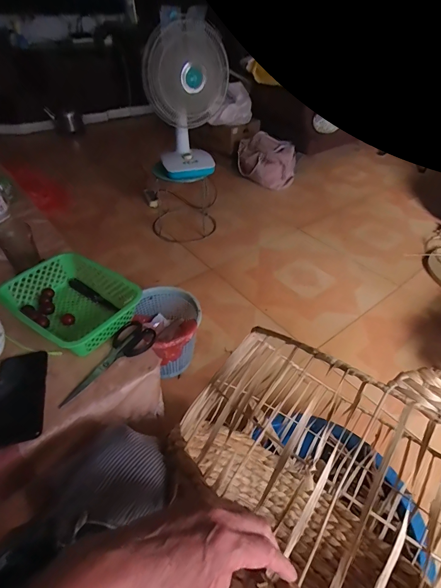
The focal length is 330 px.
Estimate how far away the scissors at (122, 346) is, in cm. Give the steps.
Edge pixels: (59, 405), (154, 341)
Real size parallel to the image plane ≈ 20.7 cm
Size in the image = √((154 - 59)² + (405 - 341)²) = 115 px
Depth = focal length · real size / size in the image = 330 · 20.7 / 115 = 59.4 cm
